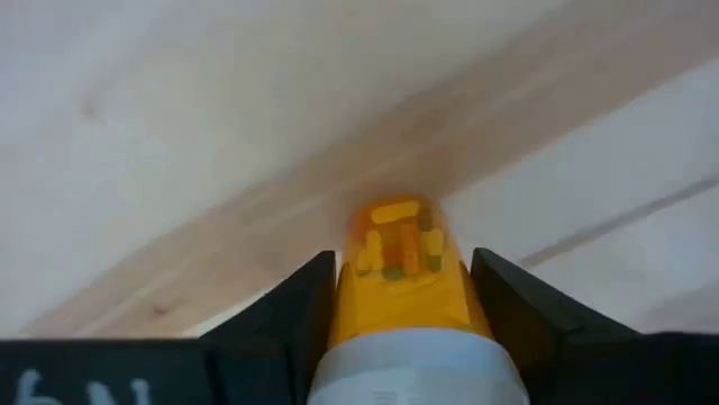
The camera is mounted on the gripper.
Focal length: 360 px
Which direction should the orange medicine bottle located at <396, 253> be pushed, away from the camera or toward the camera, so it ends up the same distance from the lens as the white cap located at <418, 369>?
toward the camera
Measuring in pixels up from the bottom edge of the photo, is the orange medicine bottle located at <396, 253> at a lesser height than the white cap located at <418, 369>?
no
